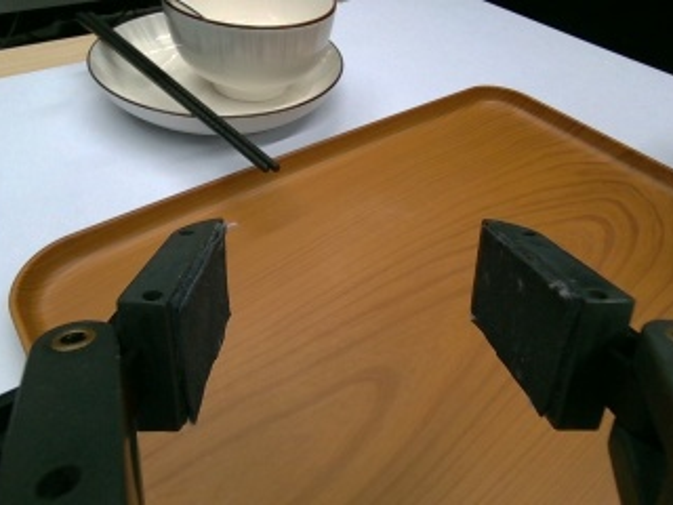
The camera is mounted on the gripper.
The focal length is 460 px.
Query: The bowl at (249, 43) from the spot at (503, 339), distance? Tell me briefly.
Result: Close to 24.2 cm.
Query: Please verify whether the lens is less than 12 cm from the bowl at (249, 43). Write 1 for yes and 0 for no.
Result: 0
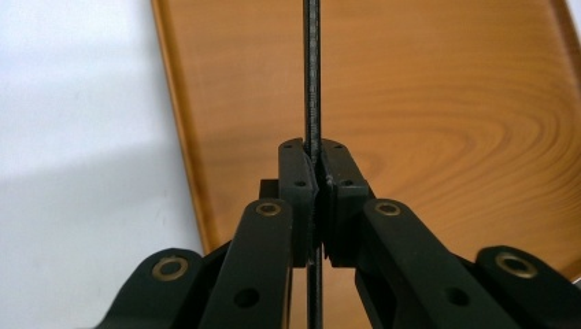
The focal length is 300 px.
Query: The spot at (558, 135) from the spot at (410, 89), distance? Tell me briefly.
Result: Close to 17.4 cm.
Query: Please verify whether the lens is less than 35 cm from the spot at (221, 54). Write 1 for yes and 0 for no.
Result: 1
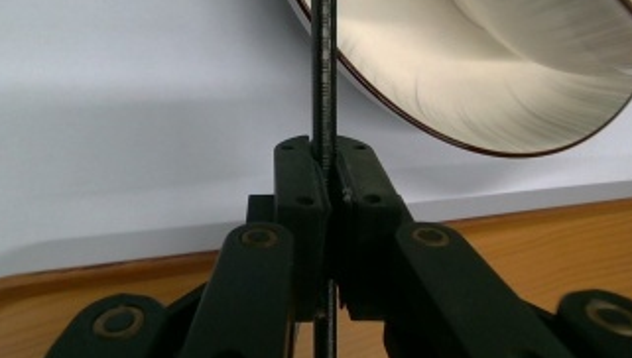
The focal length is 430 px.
Query: The spot at (166, 67) from the thin black chopstick at (323, 56), distance? Tell me briefly.
Result: Close to 5.7 cm.
Query: Please verify whether the lens is less than 4 cm from the thin black chopstick at (323, 56). Write 1 for yes and 0 for no.
Result: 0
